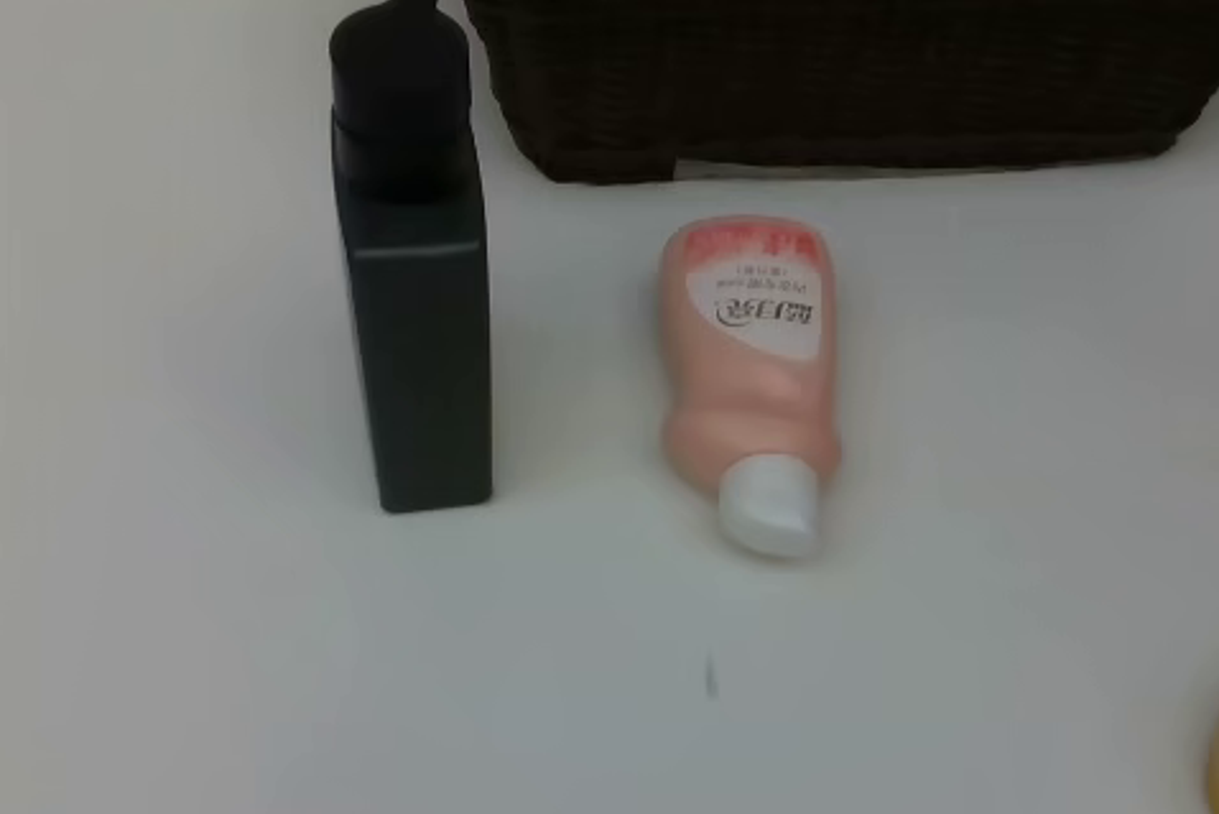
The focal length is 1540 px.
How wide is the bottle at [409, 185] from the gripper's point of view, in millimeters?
33 millimeters.

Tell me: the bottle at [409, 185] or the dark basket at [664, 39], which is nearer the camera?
The bottle.

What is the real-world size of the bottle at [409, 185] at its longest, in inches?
5.5 inches.

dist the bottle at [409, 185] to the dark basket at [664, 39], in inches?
5.5 inches.

